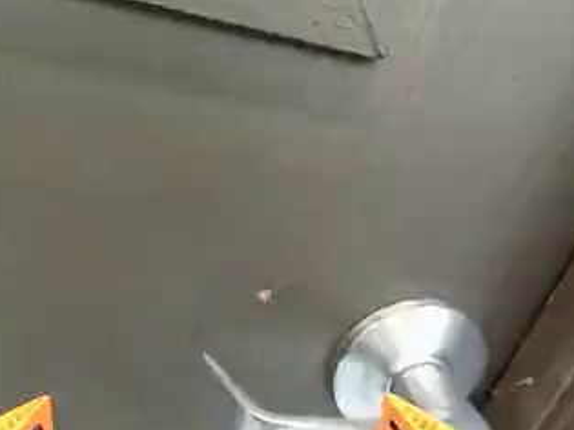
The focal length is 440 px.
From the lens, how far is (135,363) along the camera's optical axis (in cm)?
20.6

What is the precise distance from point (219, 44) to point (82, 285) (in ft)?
0.390

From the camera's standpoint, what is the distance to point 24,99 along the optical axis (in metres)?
0.170

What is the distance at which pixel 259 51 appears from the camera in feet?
0.621

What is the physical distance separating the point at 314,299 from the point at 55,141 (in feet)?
0.460

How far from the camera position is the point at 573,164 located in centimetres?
23.3

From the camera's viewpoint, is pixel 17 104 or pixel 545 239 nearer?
pixel 17 104

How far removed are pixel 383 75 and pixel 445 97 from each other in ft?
0.097

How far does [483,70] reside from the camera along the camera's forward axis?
0.212 meters

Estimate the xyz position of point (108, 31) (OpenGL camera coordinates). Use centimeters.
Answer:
(-6.9, 7.0, -17.4)

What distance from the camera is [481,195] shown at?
0.748 feet

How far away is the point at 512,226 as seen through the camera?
0.236m

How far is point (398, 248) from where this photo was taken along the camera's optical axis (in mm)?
225

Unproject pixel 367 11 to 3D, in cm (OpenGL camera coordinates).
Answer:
(2.8, 7.4, -19.0)

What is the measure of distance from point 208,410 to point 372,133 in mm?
162

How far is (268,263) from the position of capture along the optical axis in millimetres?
211

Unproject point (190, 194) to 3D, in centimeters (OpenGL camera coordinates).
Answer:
(-4.4, 0.9, -19.4)

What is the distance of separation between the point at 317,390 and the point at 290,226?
0.098 metres

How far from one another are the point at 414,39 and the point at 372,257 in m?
0.092

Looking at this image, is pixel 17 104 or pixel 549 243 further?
pixel 549 243
